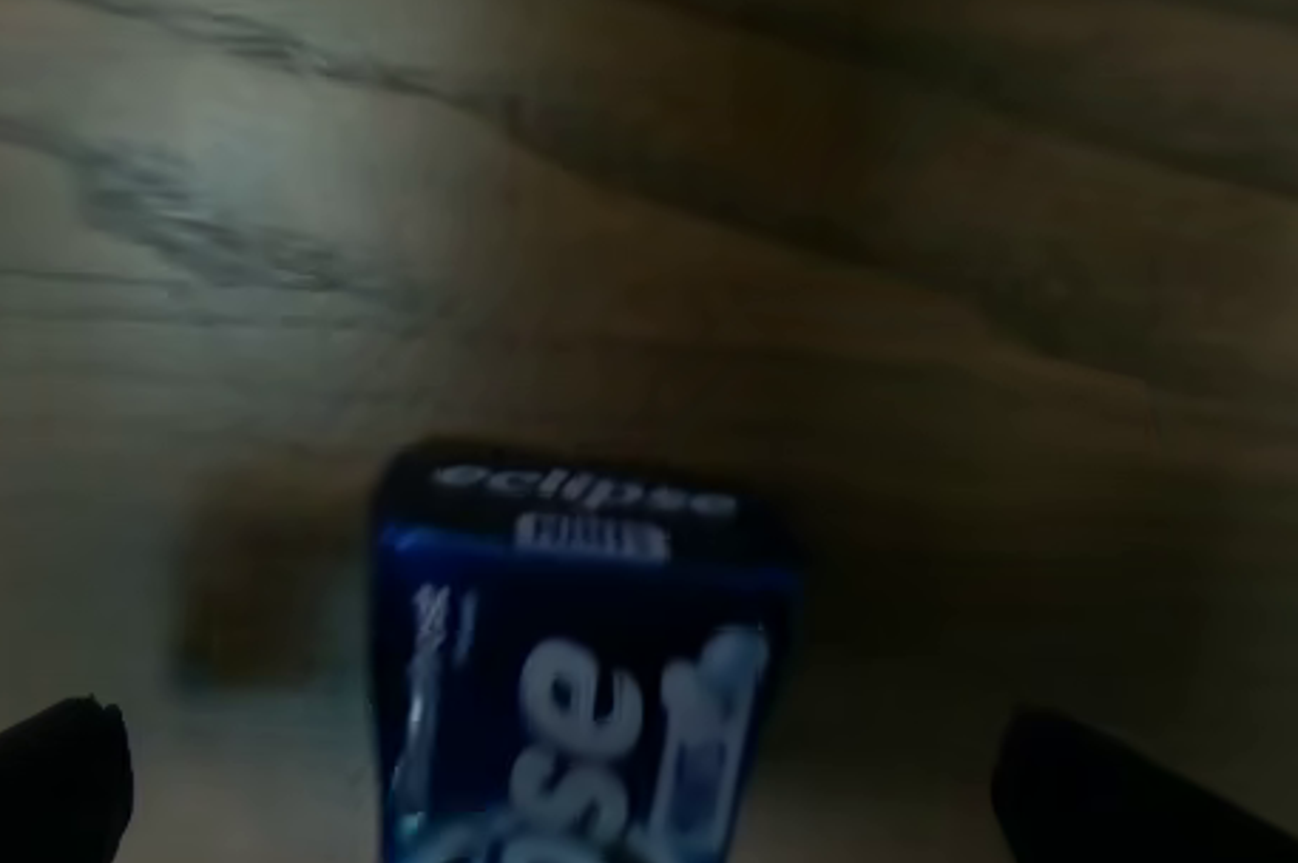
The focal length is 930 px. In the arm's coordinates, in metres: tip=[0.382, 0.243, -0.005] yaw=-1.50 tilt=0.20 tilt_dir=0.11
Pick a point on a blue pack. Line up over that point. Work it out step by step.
Blue pack: pixel (577, 713)
Going straight down, the gripper lands at: (574, 708)
Gap right in the picture ≈ 0.000 m
Gap up in the picture ≈ 0.010 m
Picture right, in the arm's axes = (cos(yaw), sin(yaw)) = (cos(-1.50), sin(-1.50)) = (0.071, -0.997)
Picture up, in the arm's axes = (-sin(yaw), cos(yaw)) = (0.997, 0.071)
Move = gap right * picture right + gap up * picture up = 0.000 * (0.071, -0.997) + 0.010 * (0.997, 0.071) = (0.010, 0.001) m
New position = tip + move = (0.382, 0.243) + (0.010, 0.001) = (0.392, 0.244) m
Length of the move = sqrt(0.010^2 + 0.001^2) = 0.010 m
Lined up to begin with (within 0.02 m)? 0.010 < 0.02, so yes
